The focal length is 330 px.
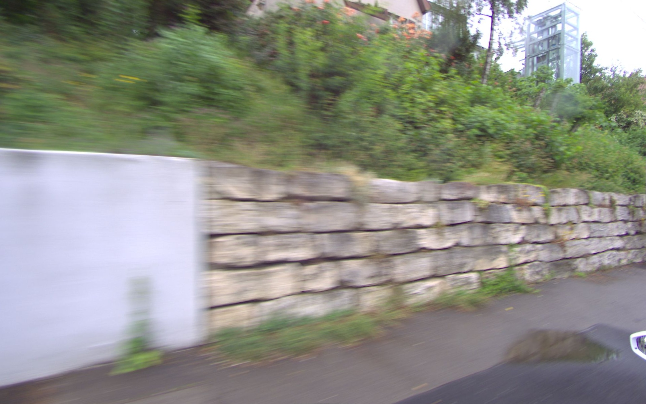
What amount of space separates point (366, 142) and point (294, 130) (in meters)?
1.16

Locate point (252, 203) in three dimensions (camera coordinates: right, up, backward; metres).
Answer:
(-0.74, 0.01, -3.33)

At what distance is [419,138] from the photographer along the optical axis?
613 cm

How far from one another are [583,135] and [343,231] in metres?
10.2

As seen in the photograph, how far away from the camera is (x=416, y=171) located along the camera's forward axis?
227 inches

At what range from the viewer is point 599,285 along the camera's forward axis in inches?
214

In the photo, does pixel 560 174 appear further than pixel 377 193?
Yes

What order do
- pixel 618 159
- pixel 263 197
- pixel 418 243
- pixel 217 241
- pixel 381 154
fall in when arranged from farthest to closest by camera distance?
pixel 618 159, pixel 381 154, pixel 418 243, pixel 263 197, pixel 217 241

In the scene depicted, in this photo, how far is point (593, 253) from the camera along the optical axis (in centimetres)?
712

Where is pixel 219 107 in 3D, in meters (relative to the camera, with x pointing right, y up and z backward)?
(-1.44, 1.26, -4.49)

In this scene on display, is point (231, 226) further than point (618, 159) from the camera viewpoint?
No

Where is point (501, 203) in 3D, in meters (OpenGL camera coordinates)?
(3.04, 0.02, -5.71)

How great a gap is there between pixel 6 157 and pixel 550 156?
31.0 ft

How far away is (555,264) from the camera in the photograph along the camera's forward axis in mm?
6303

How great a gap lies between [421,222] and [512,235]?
85.3 inches

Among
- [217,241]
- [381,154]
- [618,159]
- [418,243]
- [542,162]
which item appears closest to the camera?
[217,241]

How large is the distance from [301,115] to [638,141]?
47.3 feet

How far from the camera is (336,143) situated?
502 cm

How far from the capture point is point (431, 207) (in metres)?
4.77

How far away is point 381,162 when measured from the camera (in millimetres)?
5304

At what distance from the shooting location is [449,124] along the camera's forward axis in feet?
20.5

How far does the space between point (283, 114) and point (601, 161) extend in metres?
9.98
